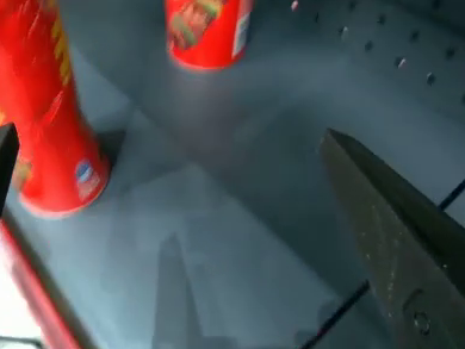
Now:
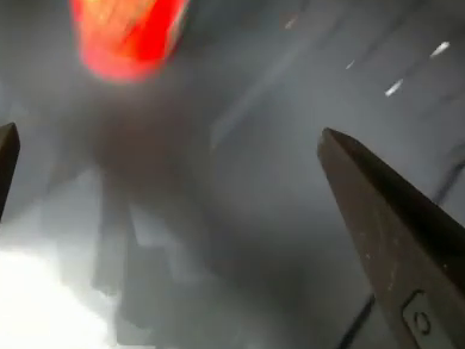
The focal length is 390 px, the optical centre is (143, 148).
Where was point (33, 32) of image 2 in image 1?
[136, 41]
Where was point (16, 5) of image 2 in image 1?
[124, 23]
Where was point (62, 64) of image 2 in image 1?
[155, 62]
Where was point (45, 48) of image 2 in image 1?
[143, 51]
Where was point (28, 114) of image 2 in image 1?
[125, 93]
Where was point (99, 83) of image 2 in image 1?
[182, 76]
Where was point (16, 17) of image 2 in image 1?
[124, 31]
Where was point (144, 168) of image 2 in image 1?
[212, 135]
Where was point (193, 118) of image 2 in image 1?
[256, 104]
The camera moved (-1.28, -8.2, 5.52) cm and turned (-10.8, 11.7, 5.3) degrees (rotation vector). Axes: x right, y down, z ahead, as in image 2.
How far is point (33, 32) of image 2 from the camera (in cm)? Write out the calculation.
Same point in image 1: (136, 41)
Lens distortion: small
With the camera's turn undone = (136, 41) rotated by (10.8, -11.7, -5.3) degrees = (36, -43)
Shift in y = -43 - 32 = -75 px
Pixels from centre = -43 - 148 = -191 px
Depth = (focal length · move down - pixels from centre · move ahead) / shift = (390 · (-8.2) - (-191) · 5.52) / (-75) = (-3198 - (-1054.32)) / (-75) = -2143.68 / (-75) = 28.6 cm
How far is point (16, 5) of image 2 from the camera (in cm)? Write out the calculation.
Same point in image 1: (124, 23)
Lens distortion: small
With the camera's turn undone = (124, 23) rotated by (10.8, -11.7, -5.3) degrees = (20, -64)
Shift in y = -64 - 5 = -69 px
Pixels from centre = -64 - 148 = -212 px
Depth = (focal length · move down - pixels from centre · move ahead) / shift = (390 · (-8.2) - (-212) · 5.52) / (-69) = (-3198 - (-1170.24)) / (-69) = -2027.76 / (-69) = 29.4 cm
